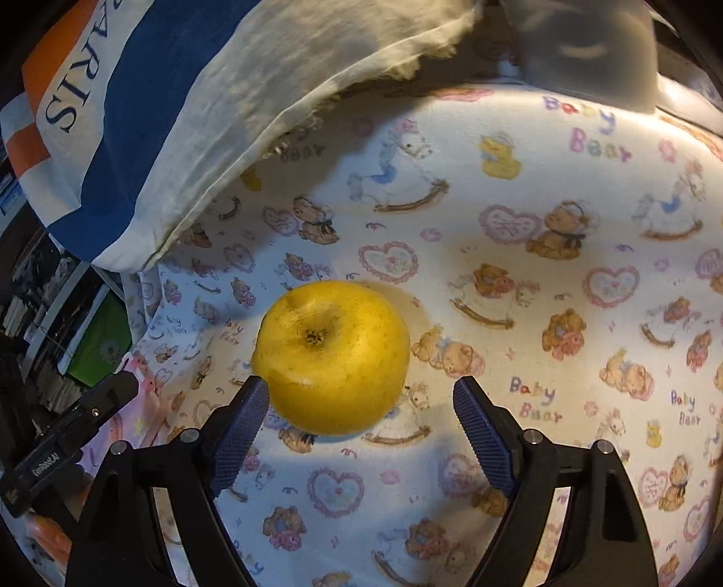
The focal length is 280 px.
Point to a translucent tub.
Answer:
(583, 50)

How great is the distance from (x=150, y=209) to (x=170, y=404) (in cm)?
21.4

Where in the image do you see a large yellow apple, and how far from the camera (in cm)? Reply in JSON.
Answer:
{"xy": [335, 355], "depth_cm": 12.1}

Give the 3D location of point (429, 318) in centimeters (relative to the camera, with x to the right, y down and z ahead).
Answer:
(4.4, 0.9, 17.9)

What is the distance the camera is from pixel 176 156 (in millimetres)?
93

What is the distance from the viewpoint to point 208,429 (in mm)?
71

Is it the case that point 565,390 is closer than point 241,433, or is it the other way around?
point 241,433

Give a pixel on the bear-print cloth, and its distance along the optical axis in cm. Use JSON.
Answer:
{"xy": [520, 280], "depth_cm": 13.3}

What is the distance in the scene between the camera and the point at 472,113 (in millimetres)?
79

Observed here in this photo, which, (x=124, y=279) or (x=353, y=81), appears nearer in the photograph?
(x=353, y=81)

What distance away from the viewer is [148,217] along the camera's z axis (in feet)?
0.422

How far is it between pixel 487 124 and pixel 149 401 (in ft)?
1.201

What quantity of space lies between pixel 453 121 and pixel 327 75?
0.049 m

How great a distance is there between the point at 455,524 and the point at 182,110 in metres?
0.234

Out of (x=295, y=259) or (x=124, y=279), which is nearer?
(x=295, y=259)

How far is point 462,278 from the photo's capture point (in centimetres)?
14.9

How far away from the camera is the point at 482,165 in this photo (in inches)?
3.57

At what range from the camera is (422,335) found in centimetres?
18.3

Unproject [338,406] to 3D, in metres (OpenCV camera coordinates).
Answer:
(-0.010, 0.046, 0.119)

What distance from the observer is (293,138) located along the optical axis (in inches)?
4.47
